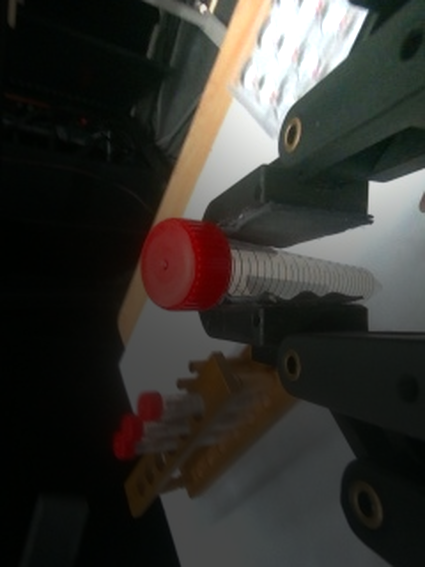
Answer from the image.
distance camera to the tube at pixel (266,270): 3.4 inches
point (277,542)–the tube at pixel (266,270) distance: 13.5 inches
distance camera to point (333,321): 3.0 inches
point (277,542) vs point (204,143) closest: point (277,542)
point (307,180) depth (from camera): 3.0 inches
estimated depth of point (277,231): 3.4 inches
